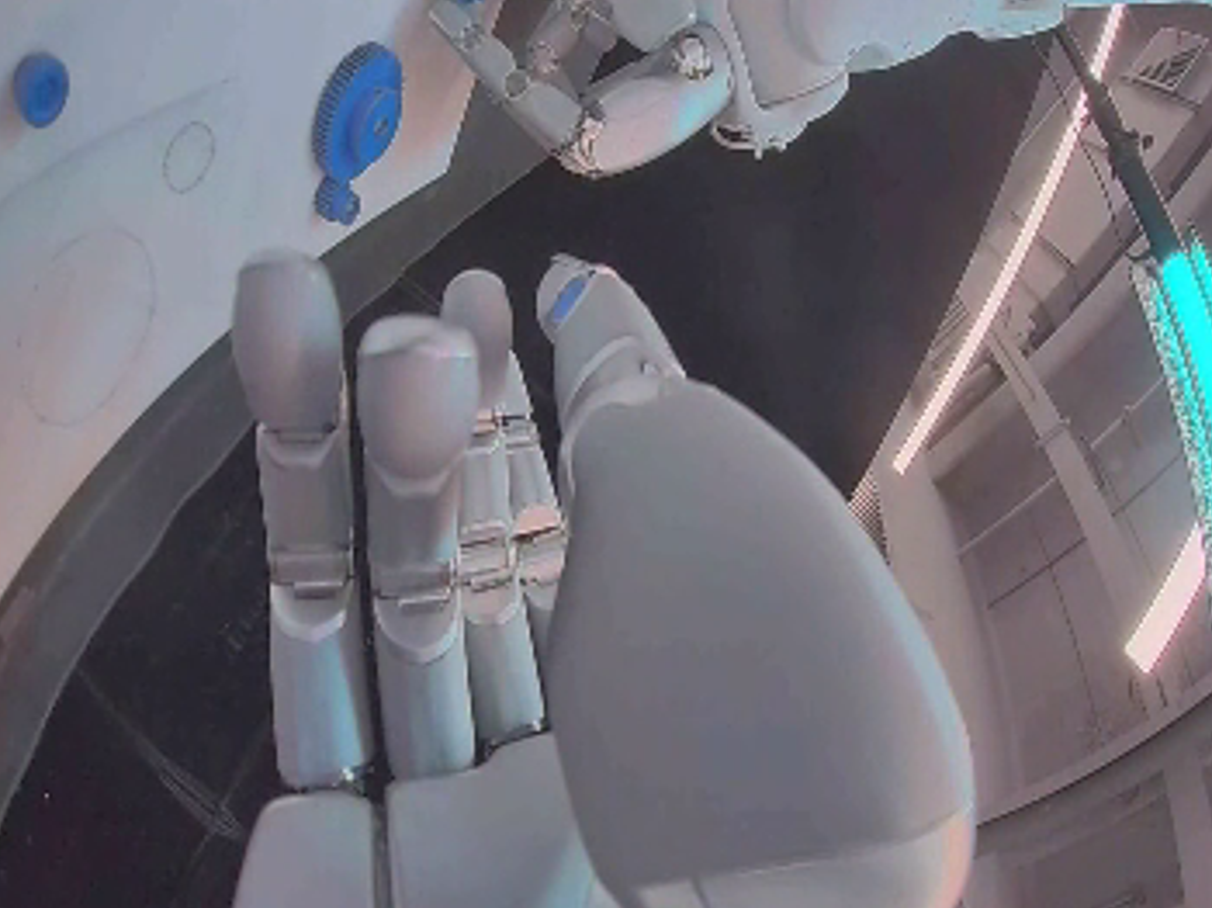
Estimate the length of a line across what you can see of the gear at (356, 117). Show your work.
Real size ≈ 5.6 cm
Opposite edges: (356, 50), (356, 178)
Apparent size = 178 - 50 = 128 px
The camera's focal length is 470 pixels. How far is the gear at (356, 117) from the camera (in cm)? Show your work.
Distance = focal length * real size / apparent size = 470 * 5.6 / 128 = 20.6 cm
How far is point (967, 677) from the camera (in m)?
1.62
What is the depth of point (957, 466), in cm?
264.8
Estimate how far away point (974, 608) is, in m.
1.98
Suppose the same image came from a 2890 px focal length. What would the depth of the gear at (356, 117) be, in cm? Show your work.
Distance = focal length * real size / apparent size = 2890 * 5.6 / 128 = 126.4 cm
